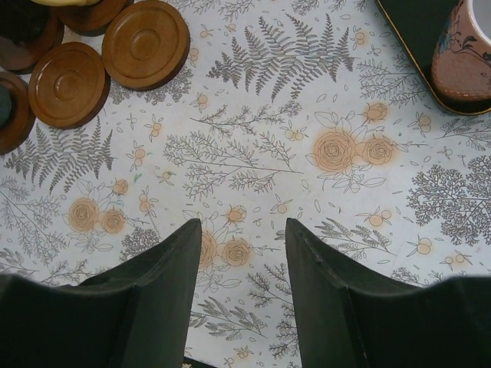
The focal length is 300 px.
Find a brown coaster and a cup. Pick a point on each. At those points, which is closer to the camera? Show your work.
Brown coaster: at (147, 40), depth ≈ 35.3 cm
Cup: at (461, 64), depth ≈ 21.5 cm
Depths: 21.5 < 35.3
Answer: cup
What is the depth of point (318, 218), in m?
0.294
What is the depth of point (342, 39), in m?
0.312
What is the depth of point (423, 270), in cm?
26.9
